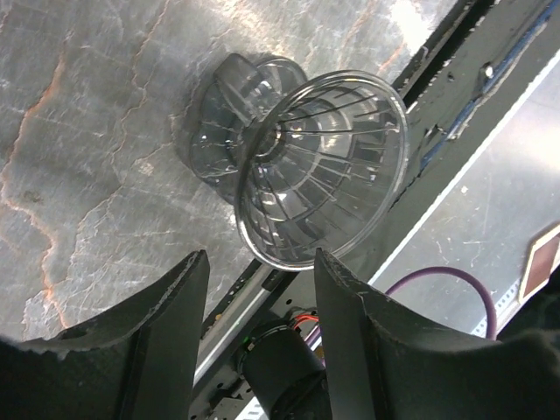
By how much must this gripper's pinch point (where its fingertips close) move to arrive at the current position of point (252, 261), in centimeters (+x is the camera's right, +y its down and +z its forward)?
(-1.5, 2.2, 15.6)

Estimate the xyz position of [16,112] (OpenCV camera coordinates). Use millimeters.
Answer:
(-126, -47, 174)

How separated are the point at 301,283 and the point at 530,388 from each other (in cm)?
30.2

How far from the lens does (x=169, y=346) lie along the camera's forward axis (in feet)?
0.28

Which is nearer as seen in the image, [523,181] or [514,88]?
[514,88]

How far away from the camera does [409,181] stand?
1.159 feet

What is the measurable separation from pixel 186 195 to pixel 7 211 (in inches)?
3.87

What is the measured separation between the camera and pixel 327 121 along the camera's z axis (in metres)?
0.22

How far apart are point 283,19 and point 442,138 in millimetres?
201

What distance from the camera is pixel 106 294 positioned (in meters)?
0.25

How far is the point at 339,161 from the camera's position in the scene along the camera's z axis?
23.2 centimetres

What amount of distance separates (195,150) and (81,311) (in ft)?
0.43

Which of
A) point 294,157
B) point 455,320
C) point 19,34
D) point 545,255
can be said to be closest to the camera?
point 19,34

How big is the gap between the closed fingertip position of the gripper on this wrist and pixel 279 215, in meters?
0.07

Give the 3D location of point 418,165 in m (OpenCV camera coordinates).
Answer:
(0.127, -0.041, 0.351)

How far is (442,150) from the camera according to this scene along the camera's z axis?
1.172 ft

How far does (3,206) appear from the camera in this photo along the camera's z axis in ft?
0.62

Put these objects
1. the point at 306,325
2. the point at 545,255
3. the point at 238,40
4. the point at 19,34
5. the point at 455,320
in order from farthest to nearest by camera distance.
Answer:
1. the point at 545,255
2. the point at 455,320
3. the point at 306,325
4. the point at 238,40
5. the point at 19,34

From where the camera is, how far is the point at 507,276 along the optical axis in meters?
0.60

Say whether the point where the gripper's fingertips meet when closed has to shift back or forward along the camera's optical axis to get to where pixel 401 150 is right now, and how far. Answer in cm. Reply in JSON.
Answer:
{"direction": "forward", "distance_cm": 5.9}

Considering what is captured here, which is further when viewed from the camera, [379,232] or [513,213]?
[513,213]

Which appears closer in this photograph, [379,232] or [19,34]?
[19,34]

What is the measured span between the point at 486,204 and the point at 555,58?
0.16 metres

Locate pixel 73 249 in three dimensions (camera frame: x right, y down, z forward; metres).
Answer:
(-0.123, 0.024, 0.220)

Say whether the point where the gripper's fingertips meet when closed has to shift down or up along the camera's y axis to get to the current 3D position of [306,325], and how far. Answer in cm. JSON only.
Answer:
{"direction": "down", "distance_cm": 9.1}

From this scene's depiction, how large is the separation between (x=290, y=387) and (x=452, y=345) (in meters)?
0.26

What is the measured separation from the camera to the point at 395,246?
0.39m
